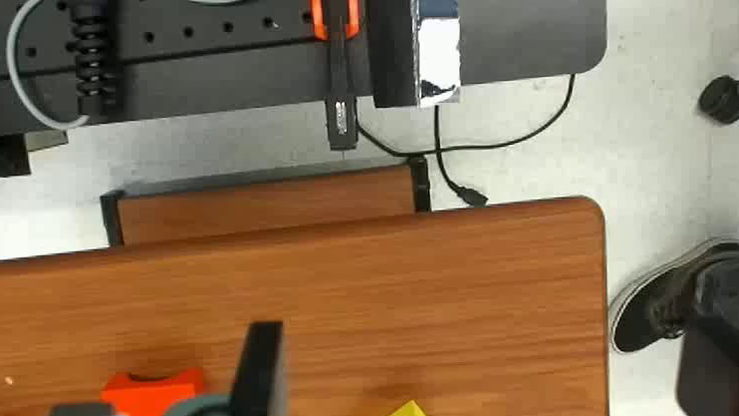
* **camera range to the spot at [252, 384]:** 12.4 centimeters
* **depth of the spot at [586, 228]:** 47.6 centimeters
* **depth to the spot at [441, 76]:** 44.7 centimeters
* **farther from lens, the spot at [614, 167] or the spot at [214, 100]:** The spot at [614, 167]
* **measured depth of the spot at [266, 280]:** 47.5 centimeters
